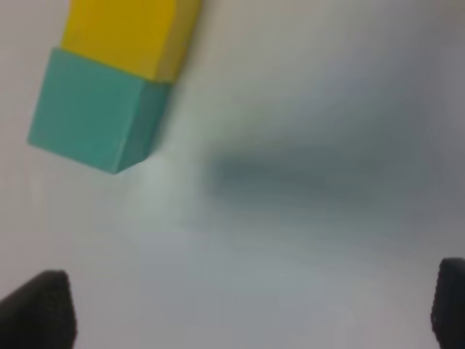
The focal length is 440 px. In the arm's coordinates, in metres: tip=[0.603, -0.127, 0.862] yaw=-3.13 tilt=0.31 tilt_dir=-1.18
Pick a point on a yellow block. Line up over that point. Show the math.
Yellow block: at (138, 36)
Where the gripper would land: (254, 218)
Gap right in the picture ≈ -0.046 m
Gap up in the picture ≈ 0.078 m
Picture right, in the arm's axes = (cos(yaw), sin(yaw)) = (cos(-3.13), sin(-3.13)) = (-1.000, -0.012)
Picture up, in the arm's axes = (-sin(yaw), cos(yaw)) = (0.012, -1.000)
Move = gap right × picture right + gap up × picture up = -0.046 × (-1.000, -0.012) + 0.078 × (0.012, -1.000) = (0.047, -0.077) m
New position = tip + move = (0.603, -0.127) + (0.047, -0.077) = (0.650, -0.204) m
Distance to move = √(0.047² + (-0.077)²) = 0.090 m
Lined up to begin with (within 0.02 m)? 0.090 ≥ 0.02, so no
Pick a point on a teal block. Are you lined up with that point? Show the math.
Teal block: at (99, 113)
Where the gripper would land: (254, 218)
Gap right in the picture ≈ -0.062 m
Gap up in the picture ≈ 0.047 m
Picture right, in the arm's axes = (cos(yaw), sin(yaw)) = (cos(-3.13), sin(-3.13)) = (-1.000, -0.012)
Picture up, in the arm's axes = (-sin(yaw), cos(yaw)) = (0.012, -1.000)
Move = gap right × picture right + gap up × picture up = -0.062 × (-1.000, -0.012) + 0.047 × (0.012, -1.000) = (0.063, -0.046) m
New position = tip + move = (0.603, -0.127) + (0.063, -0.046) = (0.666, -0.173) m
Distance to move = √(0.063² + (-0.046)²) = 0.078 m
Lined up (within 0.02 m)? 0.078 ≥ 0.02, so no
